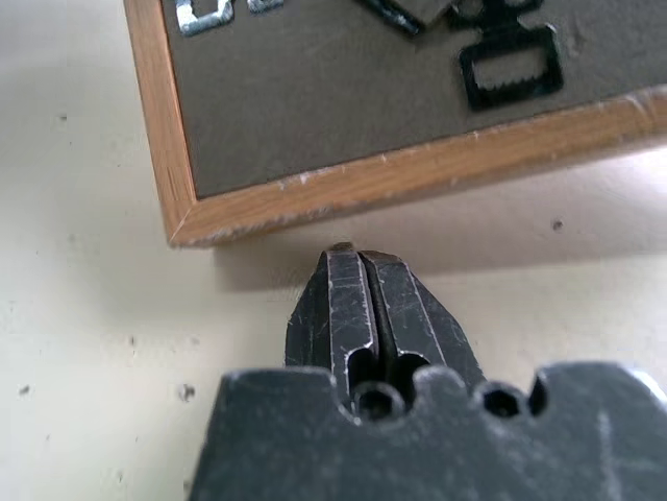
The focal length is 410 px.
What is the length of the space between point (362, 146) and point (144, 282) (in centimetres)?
7.7

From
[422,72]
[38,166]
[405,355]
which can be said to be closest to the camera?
[405,355]

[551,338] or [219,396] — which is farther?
[551,338]

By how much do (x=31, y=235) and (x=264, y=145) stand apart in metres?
0.092

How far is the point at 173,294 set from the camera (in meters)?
0.120

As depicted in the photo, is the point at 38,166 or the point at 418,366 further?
the point at 38,166

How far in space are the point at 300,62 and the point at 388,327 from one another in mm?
64

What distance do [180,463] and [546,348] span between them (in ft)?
0.308

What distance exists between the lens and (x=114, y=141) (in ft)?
0.479

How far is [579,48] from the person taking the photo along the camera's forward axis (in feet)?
0.261

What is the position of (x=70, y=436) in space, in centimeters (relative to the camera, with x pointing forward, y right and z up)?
(10.6, -6.7, -4.9)

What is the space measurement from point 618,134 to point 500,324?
0.161ft

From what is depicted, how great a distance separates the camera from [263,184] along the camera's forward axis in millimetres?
94

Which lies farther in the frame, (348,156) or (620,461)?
(348,156)

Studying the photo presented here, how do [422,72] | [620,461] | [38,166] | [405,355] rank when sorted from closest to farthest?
[620,461] → [405,355] → [422,72] → [38,166]

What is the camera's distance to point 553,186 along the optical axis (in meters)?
0.115

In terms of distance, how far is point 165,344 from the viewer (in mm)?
114

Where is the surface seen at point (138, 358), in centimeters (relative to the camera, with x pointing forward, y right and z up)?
(11.3, -5.2, -3.0)

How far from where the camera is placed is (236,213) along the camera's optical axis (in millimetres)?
94

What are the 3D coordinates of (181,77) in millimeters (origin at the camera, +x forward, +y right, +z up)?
(102, -36, 43)

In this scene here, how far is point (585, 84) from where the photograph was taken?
7.9cm

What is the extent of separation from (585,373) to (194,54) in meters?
0.105

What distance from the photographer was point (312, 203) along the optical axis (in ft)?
0.294
